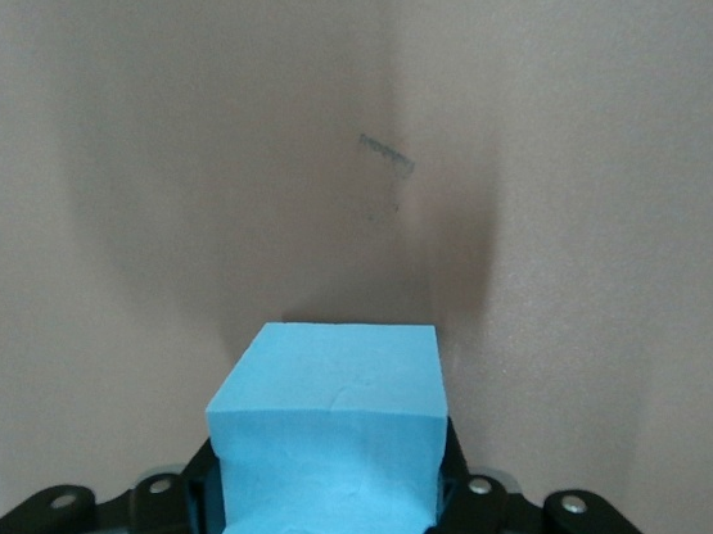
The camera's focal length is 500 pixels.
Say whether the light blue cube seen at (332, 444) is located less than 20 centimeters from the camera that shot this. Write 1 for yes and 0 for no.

1

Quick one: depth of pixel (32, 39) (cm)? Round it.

16 centimeters.

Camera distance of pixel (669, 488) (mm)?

178 millimeters.

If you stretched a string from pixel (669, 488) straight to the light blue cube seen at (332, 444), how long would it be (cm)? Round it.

14 centimeters.

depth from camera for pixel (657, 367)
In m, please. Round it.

0.17 meters.

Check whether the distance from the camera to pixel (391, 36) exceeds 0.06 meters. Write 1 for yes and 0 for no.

1

